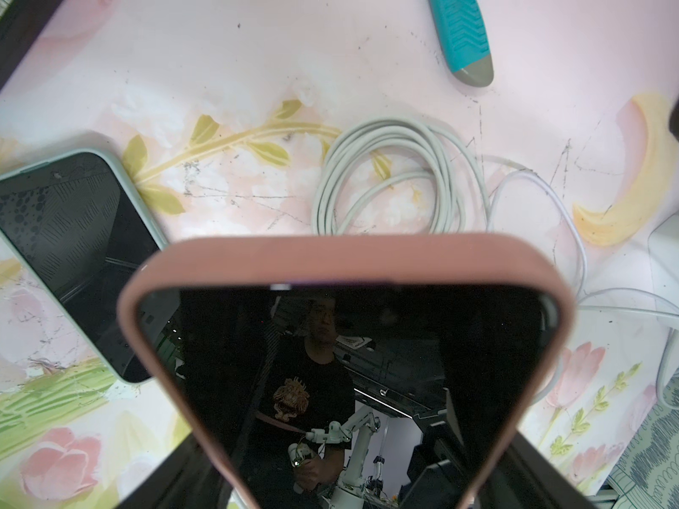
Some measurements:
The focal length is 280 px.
Tell me the distance from the viewpoint to the spot at pixel x=627, y=195. Give it in m.
Answer:
0.302
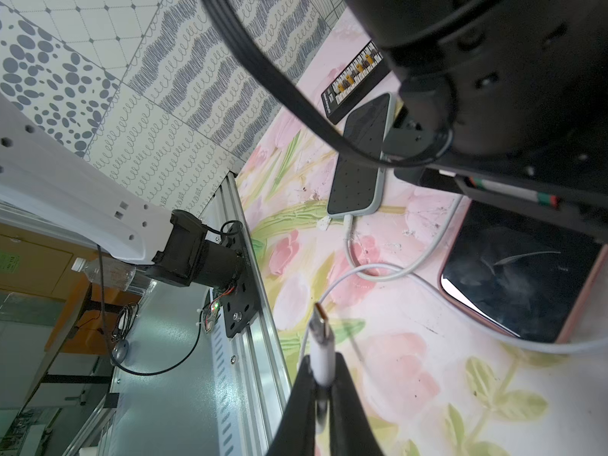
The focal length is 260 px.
Tell me the distance from the viewpoint to the spot at pixel x=131, y=197. Give it in m.
Answer:
0.309
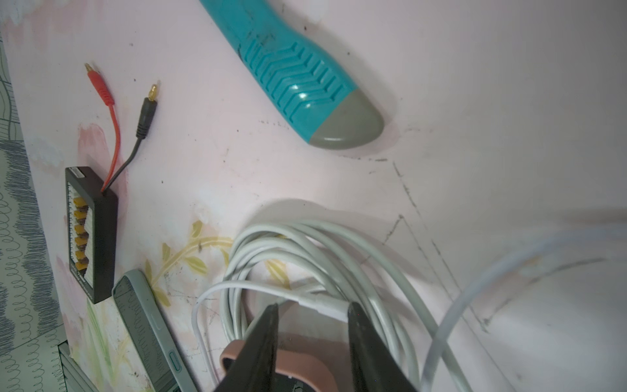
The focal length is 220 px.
Tell me the distance from the viewpoint to the spot at pixel x=562, y=275. Give it in m.
Answer:
0.082
